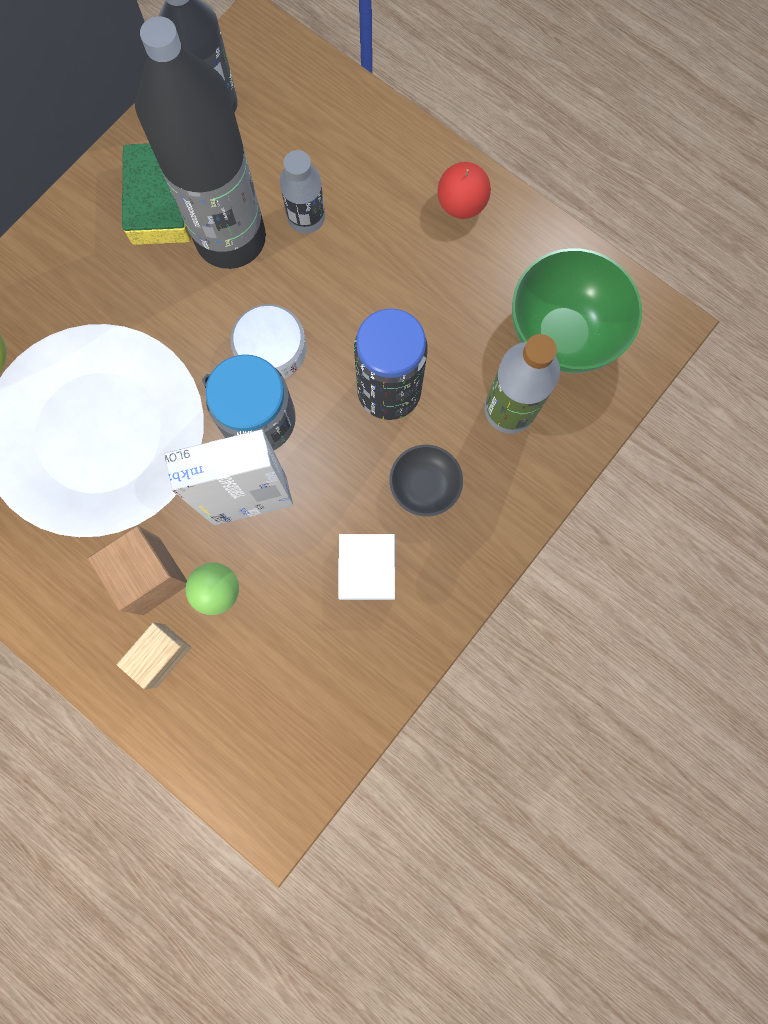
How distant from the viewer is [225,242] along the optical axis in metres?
0.876

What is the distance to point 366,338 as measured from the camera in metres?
0.761

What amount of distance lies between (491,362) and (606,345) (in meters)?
0.135

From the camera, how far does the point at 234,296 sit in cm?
92.7

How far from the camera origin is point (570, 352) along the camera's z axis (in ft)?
2.988

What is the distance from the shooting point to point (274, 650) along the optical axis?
84.7 centimetres

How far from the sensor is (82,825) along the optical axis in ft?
5.256

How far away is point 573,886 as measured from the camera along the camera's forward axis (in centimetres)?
158.4

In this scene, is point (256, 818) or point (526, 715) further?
point (526, 715)

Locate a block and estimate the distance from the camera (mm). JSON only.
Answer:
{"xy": [153, 656], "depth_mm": 797}

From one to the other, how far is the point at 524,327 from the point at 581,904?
1250 millimetres

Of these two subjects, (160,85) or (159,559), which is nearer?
(160,85)

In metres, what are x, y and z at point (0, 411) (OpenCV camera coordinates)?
(-0.440, -0.115, 0.880)

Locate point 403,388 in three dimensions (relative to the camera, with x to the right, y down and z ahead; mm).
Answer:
(20, -128, 796)

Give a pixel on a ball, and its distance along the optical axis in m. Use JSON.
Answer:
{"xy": [212, 588], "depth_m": 0.803}

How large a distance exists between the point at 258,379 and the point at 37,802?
4.106 ft

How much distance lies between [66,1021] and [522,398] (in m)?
1.565

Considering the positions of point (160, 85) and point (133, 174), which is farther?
point (133, 174)

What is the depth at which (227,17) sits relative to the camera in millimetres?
1002
